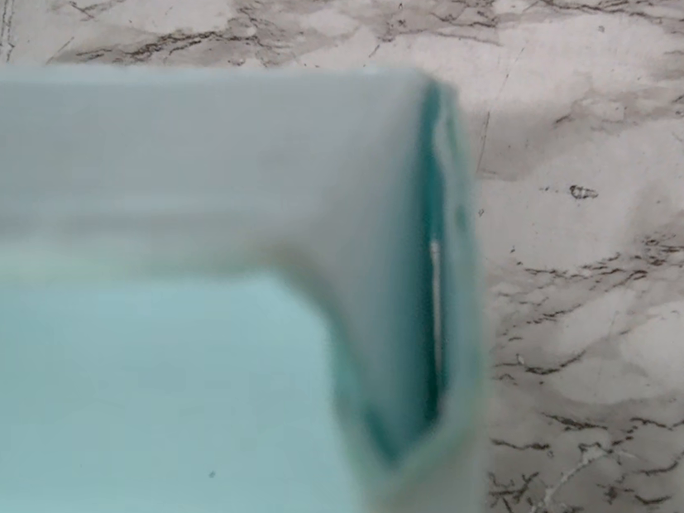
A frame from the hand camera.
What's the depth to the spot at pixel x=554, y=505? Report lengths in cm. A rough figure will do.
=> 14 centimetres.
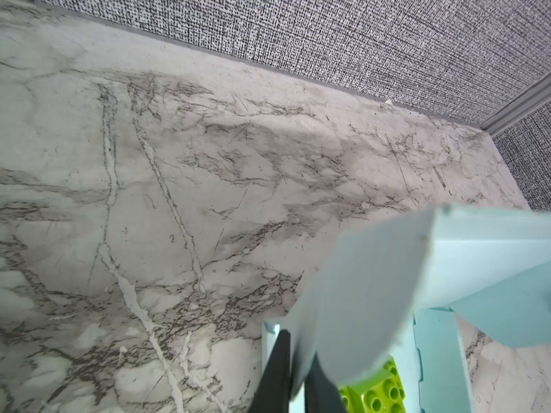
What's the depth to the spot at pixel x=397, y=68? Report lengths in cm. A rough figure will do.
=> 42 centimetres.
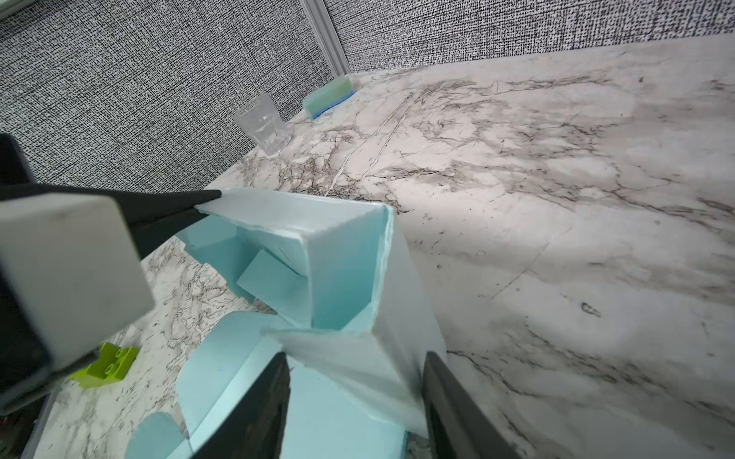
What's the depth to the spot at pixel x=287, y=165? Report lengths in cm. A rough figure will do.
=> 46 centimetres.
